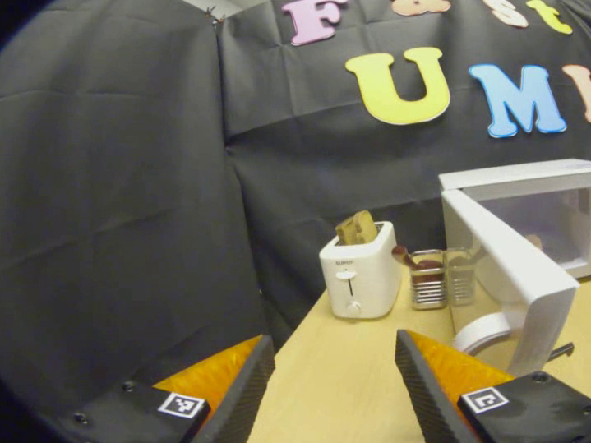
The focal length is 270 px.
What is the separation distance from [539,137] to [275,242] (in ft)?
3.52

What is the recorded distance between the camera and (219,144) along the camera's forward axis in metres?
0.84

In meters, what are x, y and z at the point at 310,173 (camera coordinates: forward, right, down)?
(0.860, 0.047, -0.183)

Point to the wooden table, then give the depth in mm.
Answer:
(346,404), 293 mm

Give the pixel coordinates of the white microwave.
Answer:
[568,200]

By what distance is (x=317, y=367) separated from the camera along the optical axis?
396 mm

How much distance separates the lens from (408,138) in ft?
2.46

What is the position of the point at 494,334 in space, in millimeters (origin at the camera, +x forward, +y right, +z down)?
(121, 129, 88)

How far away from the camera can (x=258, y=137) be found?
87.2cm

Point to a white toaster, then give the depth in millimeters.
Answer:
(361, 273), 483 millimeters

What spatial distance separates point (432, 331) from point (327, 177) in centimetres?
61.4

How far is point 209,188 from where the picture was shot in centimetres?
79.5

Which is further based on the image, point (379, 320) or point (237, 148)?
point (237, 148)

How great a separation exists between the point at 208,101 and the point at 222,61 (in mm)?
257

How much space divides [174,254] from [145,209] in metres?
0.16

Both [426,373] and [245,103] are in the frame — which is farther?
[245,103]

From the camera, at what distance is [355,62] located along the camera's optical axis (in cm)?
75.3

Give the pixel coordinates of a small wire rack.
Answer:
[432, 282]

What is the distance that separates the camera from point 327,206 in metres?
0.86

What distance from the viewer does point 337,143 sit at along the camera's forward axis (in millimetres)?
813
